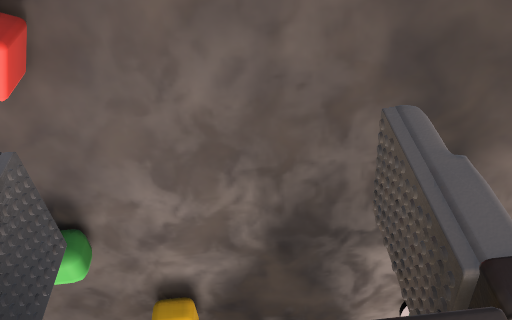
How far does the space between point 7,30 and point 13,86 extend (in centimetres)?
2.9

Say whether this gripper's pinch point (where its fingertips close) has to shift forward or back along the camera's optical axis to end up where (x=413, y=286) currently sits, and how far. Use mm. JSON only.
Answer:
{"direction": "back", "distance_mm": 25}

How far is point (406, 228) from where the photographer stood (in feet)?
0.346

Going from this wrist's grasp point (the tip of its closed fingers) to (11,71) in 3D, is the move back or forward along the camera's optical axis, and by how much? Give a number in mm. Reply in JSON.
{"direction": "forward", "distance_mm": 97}

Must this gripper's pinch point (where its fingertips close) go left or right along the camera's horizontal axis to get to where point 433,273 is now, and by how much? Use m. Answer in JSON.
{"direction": "right", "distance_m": 0.049}

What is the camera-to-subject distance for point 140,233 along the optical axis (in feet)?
1.129

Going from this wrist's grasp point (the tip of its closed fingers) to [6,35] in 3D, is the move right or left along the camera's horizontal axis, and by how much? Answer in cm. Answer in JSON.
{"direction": "left", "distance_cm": 10.6}

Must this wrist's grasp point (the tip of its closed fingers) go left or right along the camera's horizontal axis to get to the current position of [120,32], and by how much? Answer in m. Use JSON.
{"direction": "left", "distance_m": 0.059}

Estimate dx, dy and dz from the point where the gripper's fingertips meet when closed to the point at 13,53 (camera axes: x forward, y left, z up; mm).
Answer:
(94, 106, 59)

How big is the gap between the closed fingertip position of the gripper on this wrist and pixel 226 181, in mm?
186

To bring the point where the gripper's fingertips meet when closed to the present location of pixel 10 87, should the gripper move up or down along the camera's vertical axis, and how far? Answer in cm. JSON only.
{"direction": "up", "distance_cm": 4.3}

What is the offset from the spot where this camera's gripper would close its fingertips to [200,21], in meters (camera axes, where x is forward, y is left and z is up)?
(0.114, 0.016, 0.080)

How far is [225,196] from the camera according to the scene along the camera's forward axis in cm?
32.5

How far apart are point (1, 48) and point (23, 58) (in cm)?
3.0

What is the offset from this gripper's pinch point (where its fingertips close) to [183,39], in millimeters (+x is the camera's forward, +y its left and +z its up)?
(119, 26, 72)

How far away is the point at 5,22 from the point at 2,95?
3.6 cm

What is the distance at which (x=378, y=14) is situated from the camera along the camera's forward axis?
247 mm

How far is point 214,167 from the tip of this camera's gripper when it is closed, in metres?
0.178

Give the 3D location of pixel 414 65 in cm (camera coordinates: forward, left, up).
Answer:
(26.8, -9.3, 5.5)

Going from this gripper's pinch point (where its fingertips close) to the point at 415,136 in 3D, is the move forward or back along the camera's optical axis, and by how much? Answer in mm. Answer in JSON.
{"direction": "back", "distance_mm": 25}
